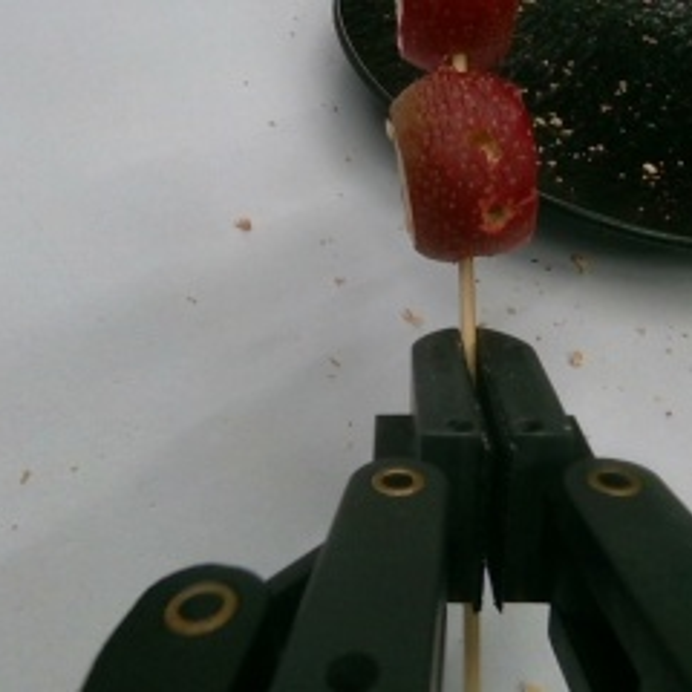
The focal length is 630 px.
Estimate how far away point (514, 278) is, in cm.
17.9
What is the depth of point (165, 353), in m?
0.15
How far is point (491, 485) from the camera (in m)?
0.08
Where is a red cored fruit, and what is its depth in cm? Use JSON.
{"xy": [457, 116], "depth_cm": 7.8}
